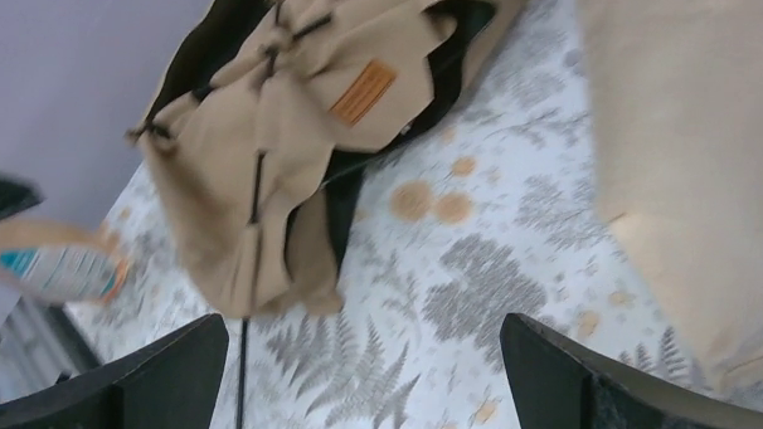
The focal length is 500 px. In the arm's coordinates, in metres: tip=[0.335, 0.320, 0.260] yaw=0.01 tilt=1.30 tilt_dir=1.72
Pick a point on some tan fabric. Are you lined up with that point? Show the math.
Tan fabric: pixel (672, 30)
Going straight down, the gripper lands at: (520, 405)
Gap right in the picture ≈ 0.153 m
Gap up in the picture ≈ 0.269 m
Picture right, in the arm's axes = (cos(yaw), sin(yaw)) = (cos(0.01), sin(0.01)) = (1.000, 0.010)
Picture up, in the arm's axes = (-sin(yaw), cos(yaw)) = (-0.010, 1.000)
Move = gap right × picture right + gap up × picture up = 0.153 × (1.000, 0.010) + 0.269 × (-0.010, 1.000) = (0.150, 0.271) m
Target = tip + move = (0.335, 0.320) + (0.150, 0.271) = (0.485, 0.591) m
Distance to move = √(0.150² + 0.271²) = 0.310 m
Lined up (within 0.02 m)? 0.310 ≥ 0.02, so no
